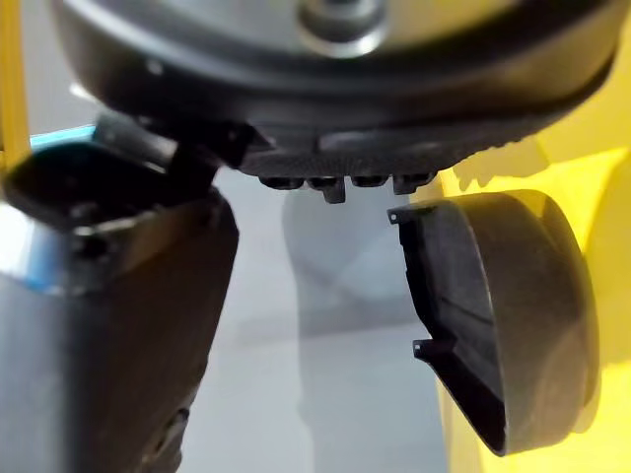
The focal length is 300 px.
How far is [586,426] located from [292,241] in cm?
70.1

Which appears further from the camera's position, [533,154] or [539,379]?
[533,154]

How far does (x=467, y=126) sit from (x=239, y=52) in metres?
0.041

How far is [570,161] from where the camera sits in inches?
4.97

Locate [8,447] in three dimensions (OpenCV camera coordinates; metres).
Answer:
(-0.043, 0.028, 0.039)

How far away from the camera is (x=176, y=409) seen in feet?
0.211

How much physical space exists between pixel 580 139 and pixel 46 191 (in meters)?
0.167

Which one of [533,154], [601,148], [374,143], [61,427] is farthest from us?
[533,154]

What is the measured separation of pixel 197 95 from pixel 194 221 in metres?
0.022

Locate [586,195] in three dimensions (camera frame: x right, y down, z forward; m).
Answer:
(0.106, -0.019, 0.119)

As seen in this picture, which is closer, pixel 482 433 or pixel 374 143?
pixel 374 143

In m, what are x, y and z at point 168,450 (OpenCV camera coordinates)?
(-0.034, 0.047, 0.067)

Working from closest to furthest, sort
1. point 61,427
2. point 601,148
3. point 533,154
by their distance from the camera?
point 61,427 < point 601,148 < point 533,154

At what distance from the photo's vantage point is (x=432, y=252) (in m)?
0.250

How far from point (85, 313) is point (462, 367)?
242mm

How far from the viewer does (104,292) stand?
0.039m

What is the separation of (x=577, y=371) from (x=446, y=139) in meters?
0.125

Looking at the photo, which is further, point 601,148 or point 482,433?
point 482,433

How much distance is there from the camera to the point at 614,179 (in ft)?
0.346

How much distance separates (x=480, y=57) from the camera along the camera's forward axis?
45 millimetres

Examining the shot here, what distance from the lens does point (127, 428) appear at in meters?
0.050

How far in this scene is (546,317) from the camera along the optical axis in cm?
12.0

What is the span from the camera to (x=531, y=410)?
0.412ft
